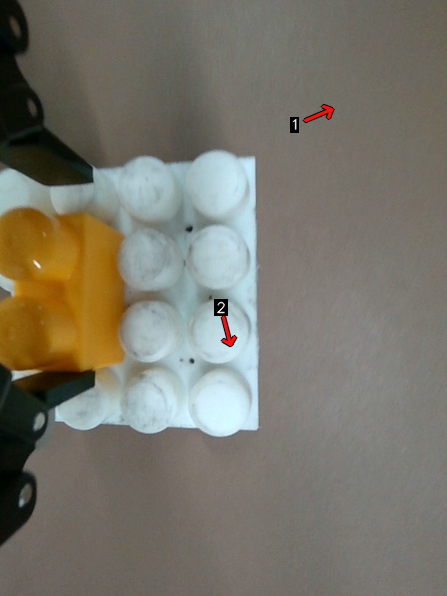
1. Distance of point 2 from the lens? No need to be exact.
149 mm
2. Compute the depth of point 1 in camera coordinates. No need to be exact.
163 mm
